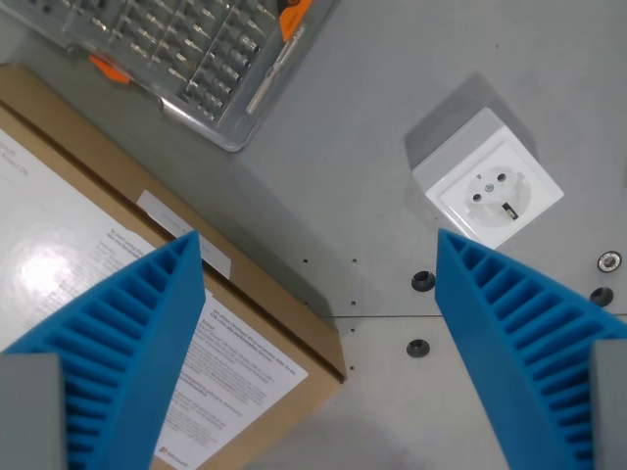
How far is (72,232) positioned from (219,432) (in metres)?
0.179

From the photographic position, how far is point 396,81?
0.380 meters

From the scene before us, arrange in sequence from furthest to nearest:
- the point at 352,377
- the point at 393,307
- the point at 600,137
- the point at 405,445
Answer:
the point at 405,445 → the point at 352,377 → the point at 393,307 → the point at 600,137

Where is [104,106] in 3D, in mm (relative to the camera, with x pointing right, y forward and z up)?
(-137, 384, 87)

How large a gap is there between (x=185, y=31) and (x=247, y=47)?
37 millimetres

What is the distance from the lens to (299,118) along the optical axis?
0.390 meters

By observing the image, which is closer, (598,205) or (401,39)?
(401,39)

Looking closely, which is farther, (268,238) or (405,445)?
(405,445)

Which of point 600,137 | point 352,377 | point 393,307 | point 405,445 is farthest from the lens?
point 405,445

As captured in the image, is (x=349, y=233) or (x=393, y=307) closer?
(x=349, y=233)

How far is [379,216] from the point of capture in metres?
0.422

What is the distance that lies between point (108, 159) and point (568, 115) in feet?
0.977

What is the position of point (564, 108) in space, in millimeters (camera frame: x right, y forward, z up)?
(162, 389, 87)

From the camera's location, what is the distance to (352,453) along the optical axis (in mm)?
522

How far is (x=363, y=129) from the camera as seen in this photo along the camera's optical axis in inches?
15.49

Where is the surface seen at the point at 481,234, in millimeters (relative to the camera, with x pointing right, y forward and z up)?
(105, 379, 5)

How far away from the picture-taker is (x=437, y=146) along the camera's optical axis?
399 mm

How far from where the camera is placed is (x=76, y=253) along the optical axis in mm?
366

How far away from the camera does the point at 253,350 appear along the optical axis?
1.300 feet

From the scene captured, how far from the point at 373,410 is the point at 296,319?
13.5 cm

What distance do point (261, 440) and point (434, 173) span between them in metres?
0.232

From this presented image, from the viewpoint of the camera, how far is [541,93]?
15.16 inches

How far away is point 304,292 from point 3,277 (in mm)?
201
